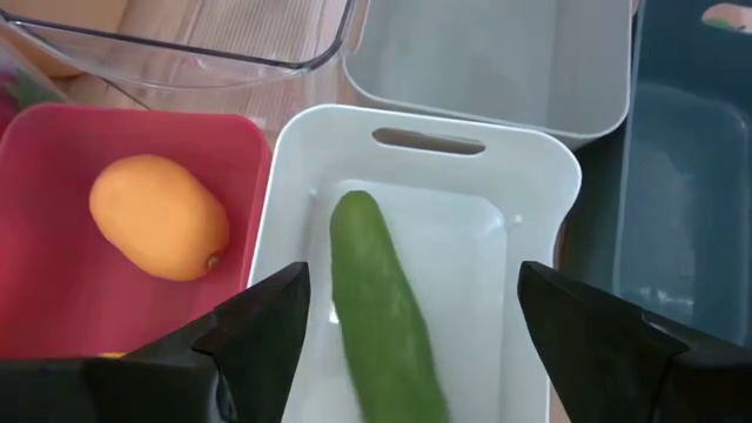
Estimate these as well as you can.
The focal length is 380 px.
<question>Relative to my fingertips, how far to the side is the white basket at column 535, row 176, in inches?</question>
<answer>Right: 2.7 inches</answer>
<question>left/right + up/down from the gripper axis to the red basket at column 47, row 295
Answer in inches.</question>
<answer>Left: 7.5 inches, down: 2.1 inches</answer>
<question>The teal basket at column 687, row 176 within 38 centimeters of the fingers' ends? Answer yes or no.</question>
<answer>Yes</answer>
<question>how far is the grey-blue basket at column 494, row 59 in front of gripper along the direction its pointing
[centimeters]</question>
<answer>19.8 centimeters</answer>
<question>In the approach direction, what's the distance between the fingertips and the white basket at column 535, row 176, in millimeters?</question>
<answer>91 millimeters</answer>
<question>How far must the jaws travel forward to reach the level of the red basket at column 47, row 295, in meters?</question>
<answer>0.079 meters</answer>
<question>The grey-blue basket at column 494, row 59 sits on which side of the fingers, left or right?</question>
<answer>Right</answer>
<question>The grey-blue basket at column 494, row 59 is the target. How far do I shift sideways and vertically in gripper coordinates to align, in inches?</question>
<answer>Right: 2.8 inches, up: 2.7 inches</answer>
